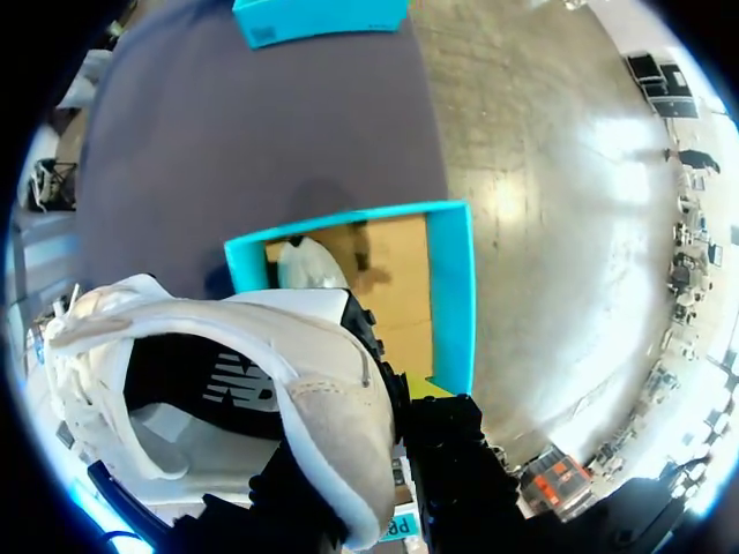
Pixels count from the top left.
Compute the depth of the surface at <592, 309> in camera coordinates. [metres] Return JSON.

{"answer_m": 1.8}

Of the surface at <390, 199> and the surface at <576, 317>, which lies nearer to the camera? Return JSON.

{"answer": "surface at <390, 199>"}

Which of the surface at <552, 359> and the surface at <303, 217> is at the greater distance from the camera? Return JSON.

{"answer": "surface at <552, 359>"}

Where along the depth axis is the surface at <238, 180>, counting from the camera (metres)? Return JSON.

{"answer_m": 0.3}

